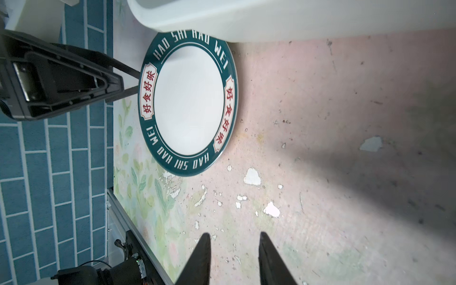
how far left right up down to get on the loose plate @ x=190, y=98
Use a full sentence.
Aligning the claw with the loose plate @ x=190, y=98 in the tool frame takes 5.0 cm left and 4.7 cm up.
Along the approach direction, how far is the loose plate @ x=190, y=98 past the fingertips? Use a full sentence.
The approach-axis offset between the TCP and the loose plate @ x=190, y=98 is 15.2 cm.
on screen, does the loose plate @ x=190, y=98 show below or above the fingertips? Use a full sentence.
The loose plate @ x=190, y=98 appears above the fingertips in the 2D image.
